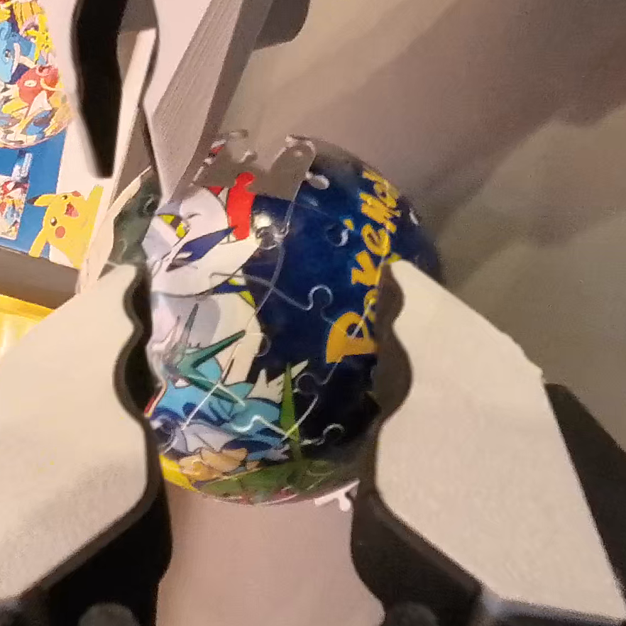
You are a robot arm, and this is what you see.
Need depth of the spot at (x=135, y=171) from the camera.
A: 27.0 centimeters
B: 48.1 centimeters
A
How far from the spot at (x=135, y=171) is the spot at (x=407, y=459)?
A: 23.3 centimeters
B: 35.4 centimeters
C: 53.7 centimeters
A
The spot at (x=416, y=355) vs the spot at (x=67, y=145), which is nearer the lens?
A: the spot at (x=67, y=145)
B: the spot at (x=416, y=355)
B
please estimate depth for the spot at (x=407, y=459)
A: 7.9 centimeters
B: 14.3 centimeters
A
